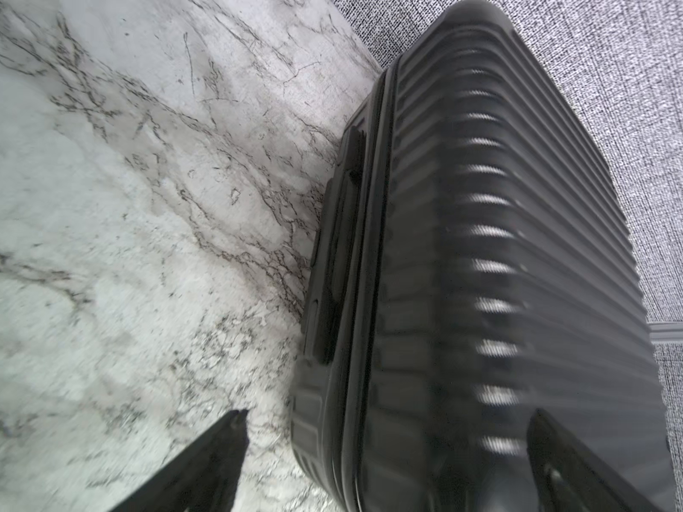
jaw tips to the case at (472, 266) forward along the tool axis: 0.054 m
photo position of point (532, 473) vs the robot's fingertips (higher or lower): lower
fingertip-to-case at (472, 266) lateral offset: 0.042 m to the right
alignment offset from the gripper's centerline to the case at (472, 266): 0.042 m to the right / 0.027 m up
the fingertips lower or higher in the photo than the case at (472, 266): lower
